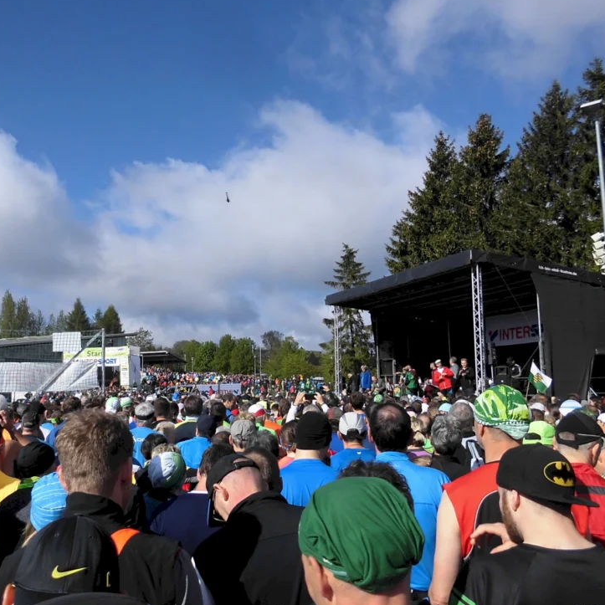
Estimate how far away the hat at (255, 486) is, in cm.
215.0
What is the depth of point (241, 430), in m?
4.430
